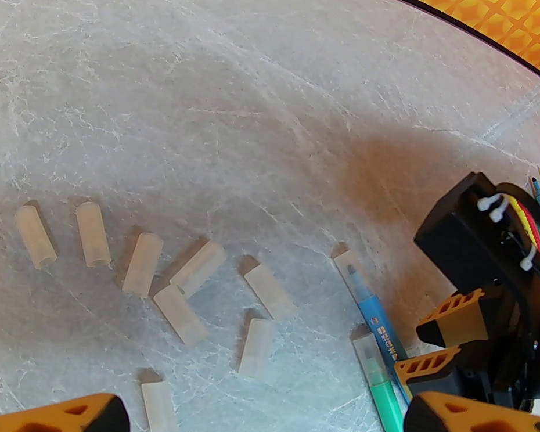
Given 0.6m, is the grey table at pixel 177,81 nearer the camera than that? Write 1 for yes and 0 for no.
1
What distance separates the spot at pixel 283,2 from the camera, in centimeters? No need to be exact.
37cm.
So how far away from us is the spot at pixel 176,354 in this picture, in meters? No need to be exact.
0.21m.
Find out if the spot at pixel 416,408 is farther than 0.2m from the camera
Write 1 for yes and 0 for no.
0
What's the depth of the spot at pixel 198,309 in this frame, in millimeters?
226mm.
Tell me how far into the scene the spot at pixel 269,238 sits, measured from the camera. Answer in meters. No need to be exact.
0.26m.
